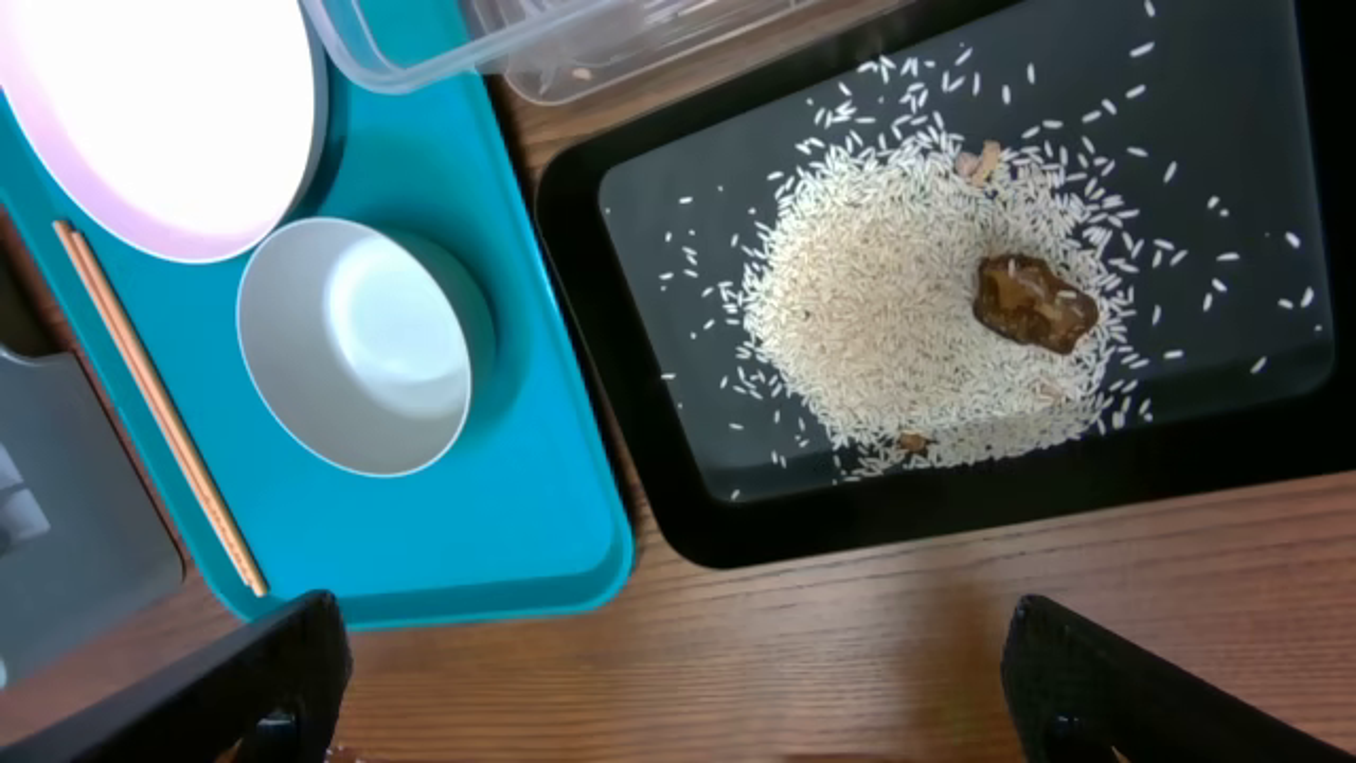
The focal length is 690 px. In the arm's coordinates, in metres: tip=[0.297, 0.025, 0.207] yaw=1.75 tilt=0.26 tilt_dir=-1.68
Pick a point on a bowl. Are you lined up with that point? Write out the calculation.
Bowl: at (365, 329)
Where the gripper would land: (801, 291)
Offset right in the picture ≈ -0.217 m
Offset up in the picture ≈ -0.033 m
Picture right, in the arm's axes = (cos(yaw), sin(yaw)) = (cos(1.75), sin(1.75)) = (-0.178, 0.984)
Picture up, in the arm's axes = (-sin(yaw), cos(yaw)) = (-0.984, -0.178)
Move = offset right × picture right + offset up × picture up = -0.217 × (-0.178, 0.984) + (-0.033) × (-0.984, -0.178) = (0.071, -0.208) m
Goal = tip + move = (0.297, 0.025) + (0.071, -0.208) = (0.368, -0.183) m
Length of the move = √(0.071² + (-0.208)²) = 0.220 m
Lined up (within 0.02 m)? 0.220 ≥ 0.02, so no
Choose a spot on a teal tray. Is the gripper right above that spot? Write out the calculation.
Teal tray: at (488, 539)
Where the gripper would land: (801, 291)
Offset right in the picture ≈ -0.163 m
Offset up in the picture ≈ -0.151 m
Picture right, in the arm's axes = (cos(yaw), sin(yaw)) = (cos(1.75), sin(1.75)) = (-0.178, 0.984)
Picture up, in the arm's axes = (-sin(yaw), cos(yaw)) = (-0.984, -0.178)
Move = offset right × picture right + offset up × picture up = -0.163 × (-0.178, 0.984) + (-0.151) × (-0.984, -0.178) = (0.178, -0.134) m
Goal = tip + move = (0.297, 0.025) + (0.178, -0.134) = (0.475, -0.109) m
Length of the move = √(0.178² + (-0.134)²) = 0.223 m
Lined up (within 0.02 m)? 0.223 ≥ 0.02, so no
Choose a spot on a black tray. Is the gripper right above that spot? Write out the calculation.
Black tray: at (1244, 441)
Where the gripper would land: (801, 291)
Offset right in the picture ≈ 0.166 m
Offset up in the picture ≈ -0.042 m
Picture right, in the arm's axes = (cos(yaw), sin(yaw)) = (cos(1.75), sin(1.75)) = (-0.178, 0.984)
Picture up, in the arm's axes = (-sin(yaw), cos(yaw)) = (-0.984, -0.178)
Move = offset right × picture right + offset up × picture up = 0.166 × (-0.178, 0.984) + (-0.042) × (-0.984, -0.178) = (0.012, 0.171) m
Goal = tip + move = (0.297, 0.025) + (0.012, 0.171) = (0.309, 0.196) m
Length of the move = √(0.012² + 0.171²) = 0.171 m
Lined up (within 0.02 m)? 0.171 ≥ 0.02, so no
